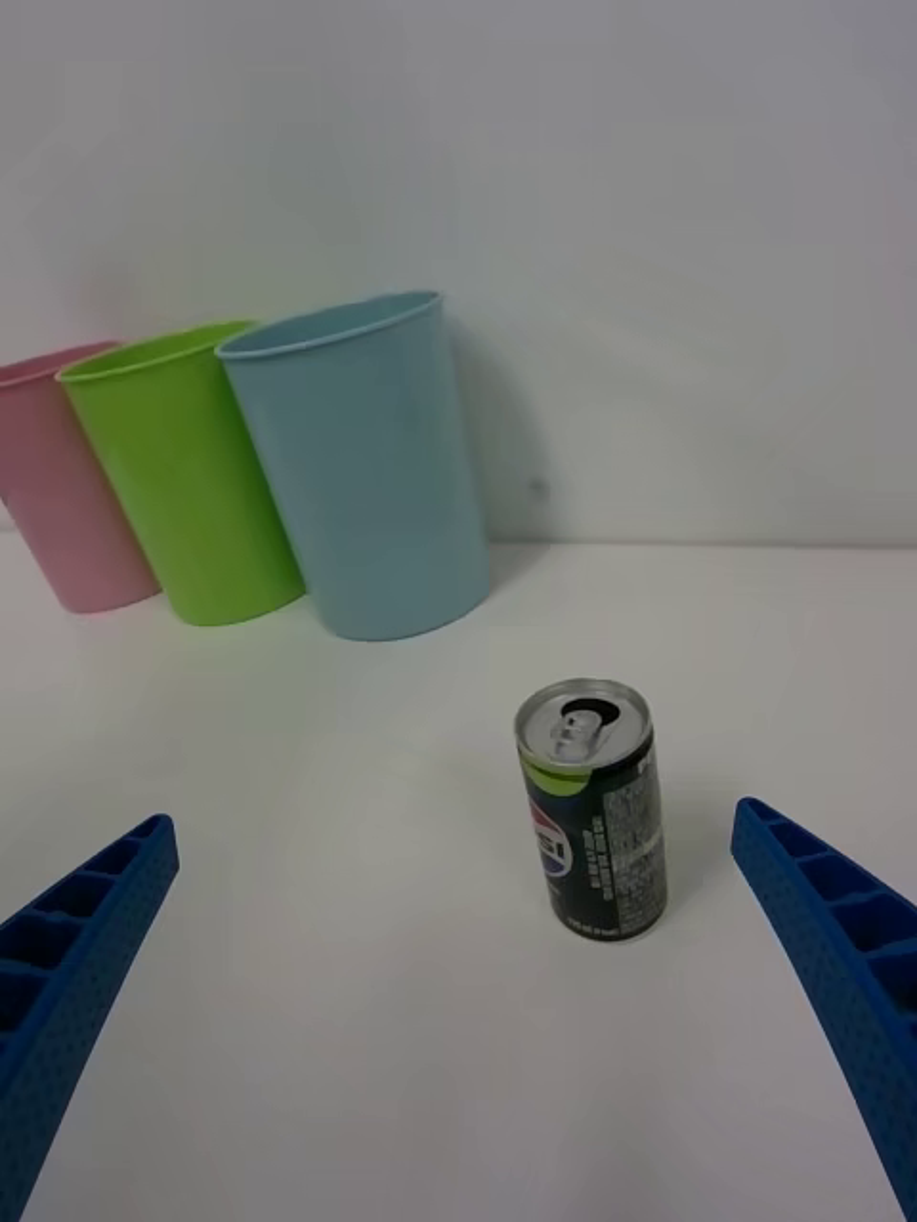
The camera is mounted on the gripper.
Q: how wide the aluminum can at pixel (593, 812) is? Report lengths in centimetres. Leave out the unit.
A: 4.9
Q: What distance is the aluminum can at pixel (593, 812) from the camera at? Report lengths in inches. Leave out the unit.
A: 10.8
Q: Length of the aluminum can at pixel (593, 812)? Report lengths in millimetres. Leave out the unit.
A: 110
